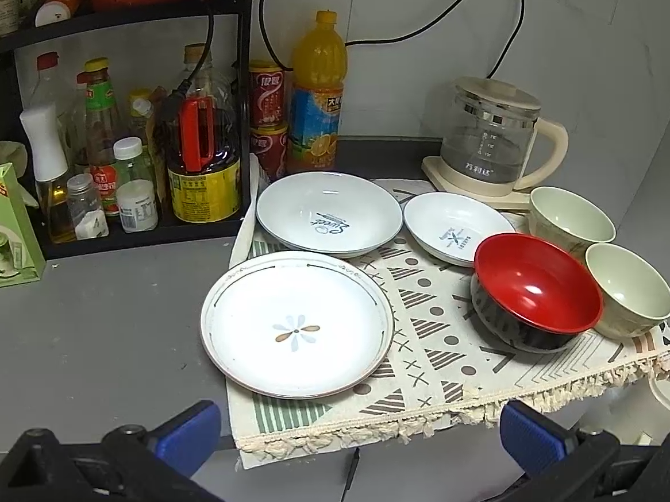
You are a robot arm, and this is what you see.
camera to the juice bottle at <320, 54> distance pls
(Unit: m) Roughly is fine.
0.55 metres
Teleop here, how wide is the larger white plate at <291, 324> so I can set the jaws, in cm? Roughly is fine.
20 centimetres
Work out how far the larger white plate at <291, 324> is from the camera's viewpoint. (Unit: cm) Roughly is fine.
46 centimetres
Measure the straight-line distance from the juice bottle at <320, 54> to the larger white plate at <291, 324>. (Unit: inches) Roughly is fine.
15 inches
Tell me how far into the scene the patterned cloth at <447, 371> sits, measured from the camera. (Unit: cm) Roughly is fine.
45 centimetres
